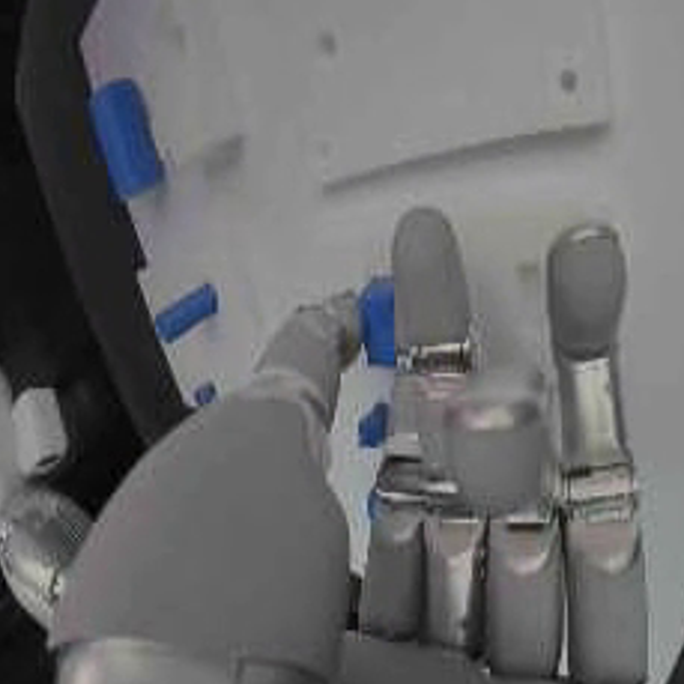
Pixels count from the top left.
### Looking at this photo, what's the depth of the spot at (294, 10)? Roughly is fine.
Approx. 14 cm

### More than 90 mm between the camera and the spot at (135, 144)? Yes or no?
Yes

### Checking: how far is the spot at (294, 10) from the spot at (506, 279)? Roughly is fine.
Approx. 11 cm

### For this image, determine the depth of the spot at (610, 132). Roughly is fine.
Approx. 10 cm

